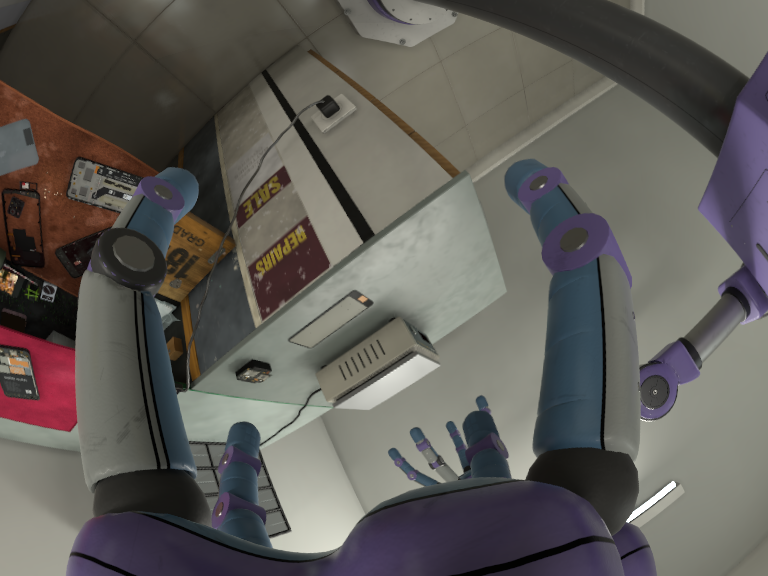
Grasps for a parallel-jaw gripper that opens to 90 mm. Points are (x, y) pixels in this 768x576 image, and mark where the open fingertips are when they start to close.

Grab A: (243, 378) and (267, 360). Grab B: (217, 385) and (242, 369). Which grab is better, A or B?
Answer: A

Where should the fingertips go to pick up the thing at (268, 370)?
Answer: [[233, 376], [259, 358]]

